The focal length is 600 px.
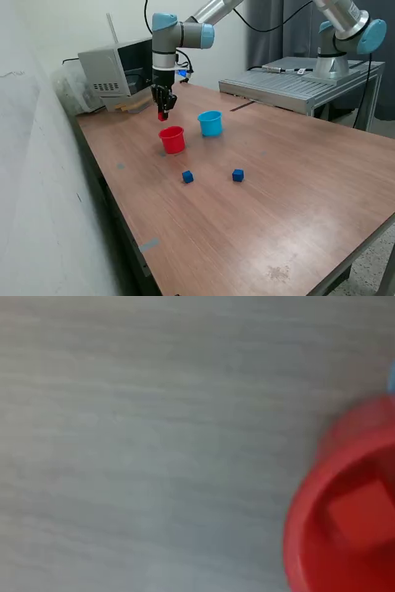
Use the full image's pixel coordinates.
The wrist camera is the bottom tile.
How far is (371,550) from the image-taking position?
0.277m

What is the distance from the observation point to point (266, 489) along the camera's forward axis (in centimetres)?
28.7

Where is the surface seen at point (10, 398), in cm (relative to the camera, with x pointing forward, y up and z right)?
(29.9, 2.2, -9.1)

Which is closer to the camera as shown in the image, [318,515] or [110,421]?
[318,515]

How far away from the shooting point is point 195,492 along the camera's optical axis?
0.295m

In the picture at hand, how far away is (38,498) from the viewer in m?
0.314

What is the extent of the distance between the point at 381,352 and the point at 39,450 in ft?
0.557

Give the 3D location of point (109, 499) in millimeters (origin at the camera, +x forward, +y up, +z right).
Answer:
(306, -28, -44)

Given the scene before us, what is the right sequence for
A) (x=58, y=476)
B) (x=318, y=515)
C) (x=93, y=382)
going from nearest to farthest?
1. (x=318, y=515)
2. (x=93, y=382)
3. (x=58, y=476)

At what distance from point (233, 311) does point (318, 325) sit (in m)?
0.037

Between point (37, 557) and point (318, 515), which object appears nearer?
point (318, 515)

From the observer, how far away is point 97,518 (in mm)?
311

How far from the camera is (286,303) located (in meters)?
0.258

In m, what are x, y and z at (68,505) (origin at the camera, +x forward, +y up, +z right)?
(0.312, -0.032, -0.066)

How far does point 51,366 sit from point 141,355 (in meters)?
0.045

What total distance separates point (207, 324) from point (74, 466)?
0.324 feet

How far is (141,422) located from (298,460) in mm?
76

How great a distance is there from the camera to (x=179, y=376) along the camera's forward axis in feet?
0.911

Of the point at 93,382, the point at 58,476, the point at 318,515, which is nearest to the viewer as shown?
the point at 318,515

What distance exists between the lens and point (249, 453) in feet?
0.927

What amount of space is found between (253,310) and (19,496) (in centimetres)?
15.4

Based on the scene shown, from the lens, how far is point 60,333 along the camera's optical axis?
0.283 m

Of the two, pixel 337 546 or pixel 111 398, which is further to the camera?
pixel 111 398
